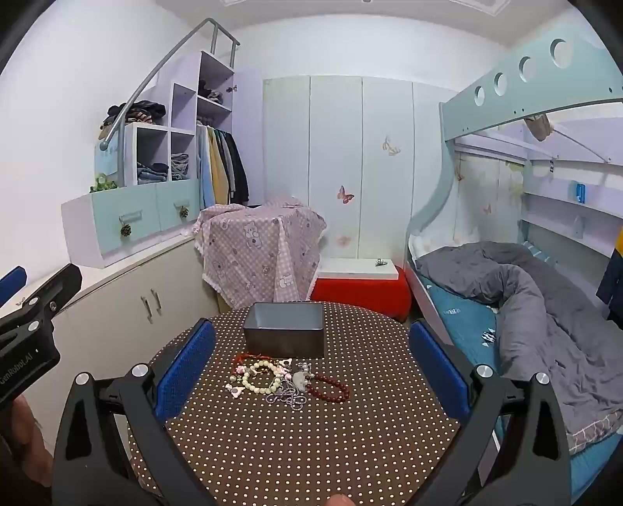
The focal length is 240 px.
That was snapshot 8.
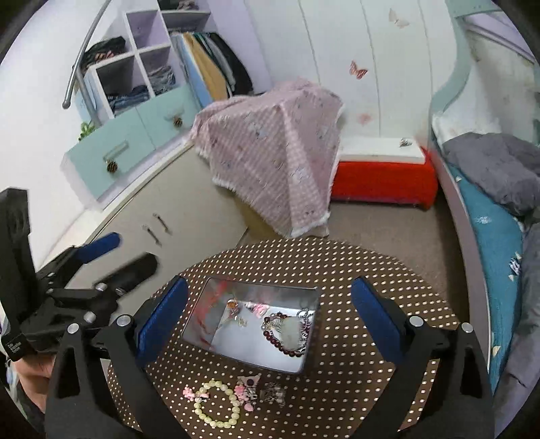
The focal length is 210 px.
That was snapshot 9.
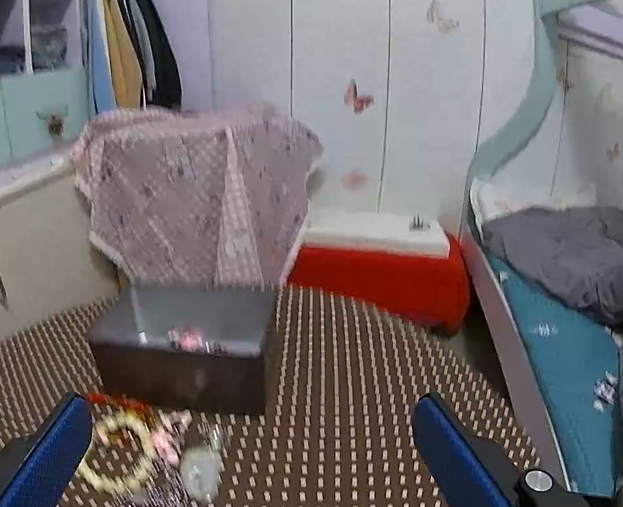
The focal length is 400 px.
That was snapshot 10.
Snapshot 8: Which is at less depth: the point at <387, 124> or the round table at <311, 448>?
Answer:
The round table at <311, 448>, I think.
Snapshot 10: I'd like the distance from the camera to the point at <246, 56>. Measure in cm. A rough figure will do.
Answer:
154 cm or so.
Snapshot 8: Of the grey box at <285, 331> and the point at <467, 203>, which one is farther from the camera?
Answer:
The point at <467, 203> lies farther out.
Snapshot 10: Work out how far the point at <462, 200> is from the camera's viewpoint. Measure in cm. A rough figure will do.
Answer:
I'd estimate 166 cm.
